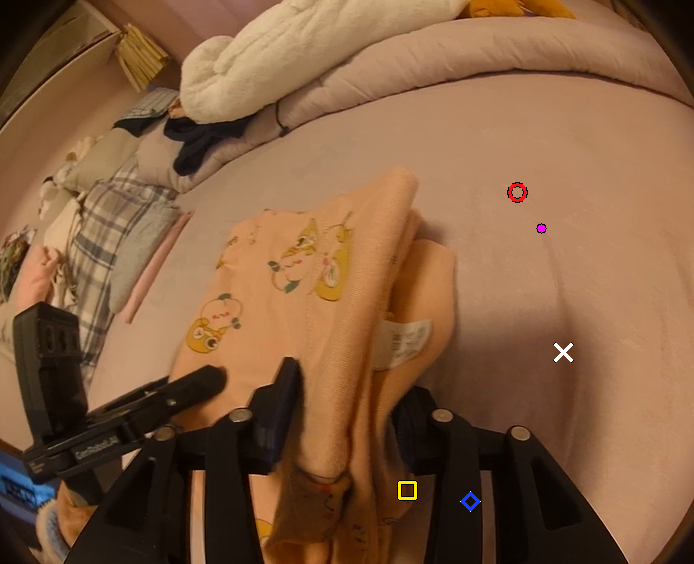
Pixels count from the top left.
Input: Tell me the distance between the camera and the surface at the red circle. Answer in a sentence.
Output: I'd say 12.0 cm.
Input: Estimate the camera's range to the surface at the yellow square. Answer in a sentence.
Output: That's 7.6 cm.
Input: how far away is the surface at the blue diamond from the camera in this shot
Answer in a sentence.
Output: It's about 4.2 cm away.
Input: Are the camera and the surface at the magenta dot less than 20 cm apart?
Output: yes
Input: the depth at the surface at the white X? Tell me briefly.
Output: About 7.8 cm from the camera.
